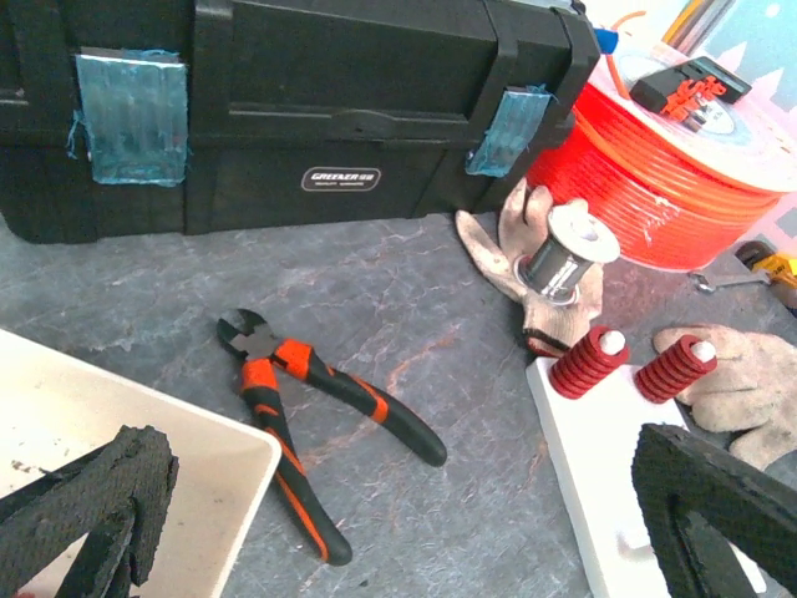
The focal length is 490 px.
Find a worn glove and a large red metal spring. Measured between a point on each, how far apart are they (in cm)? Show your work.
Worn glove: at (749, 393), depth ≈ 40.0 cm
Large red metal spring: at (585, 364), depth ≈ 32.2 cm
Difference in the image plane ≈ 16.9 cm
Depth difference = 40.0 − 32.2 = 7.8 cm
Distance = √(difference in the image plane² + depth difference²) = √(16.9² + 7.8²) = 18.6 cm
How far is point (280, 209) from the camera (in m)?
0.357
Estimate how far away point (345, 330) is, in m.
0.341
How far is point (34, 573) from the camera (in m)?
0.063
